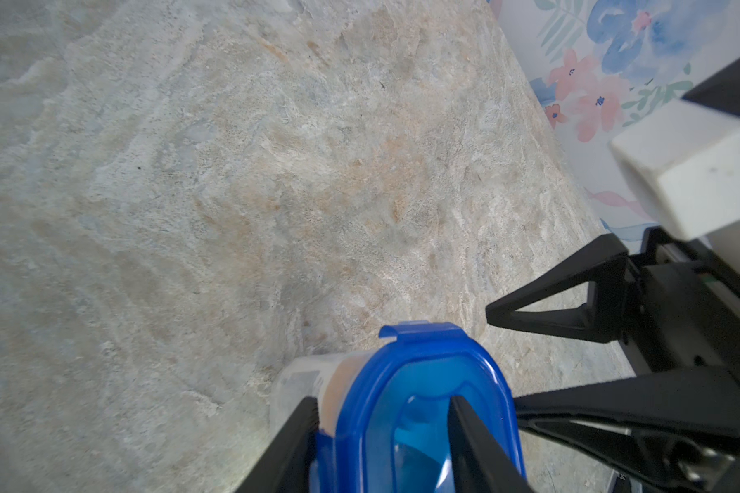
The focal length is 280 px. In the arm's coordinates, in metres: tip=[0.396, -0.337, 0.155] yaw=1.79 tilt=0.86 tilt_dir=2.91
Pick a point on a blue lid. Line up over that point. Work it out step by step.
Blue lid: at (391, 454)
Where the gripper would land: (385, 406)
Gap right in the image: about -0.001 m
Gap up in the image: about -0.012 m
Image right, in the arm's axes = (cos(yaw), sin(yaw)) = (cos(1.79), sin(1.79)) = (-0.217, 0.976)
Image up, in the arm's axes = (-sin(yaw), cos(yaw)) = (-0.976, -0.217)
Move = gap right * image right + gap up * image up = -0.001 * (-0.217, 0.976) + (-0.012) * (-0.976, -0.217) = (0.012, 0.002) m
Goal = tip + move = (0.396, -0.337) + (0.012, 0.002) = (0.408, -0.335) m
Distance to move = sqrt(0.012^2 + 0.002^2) = 0.012 m
Already lined up (within 0.02 m)? 0.012 < 0.02, so yes
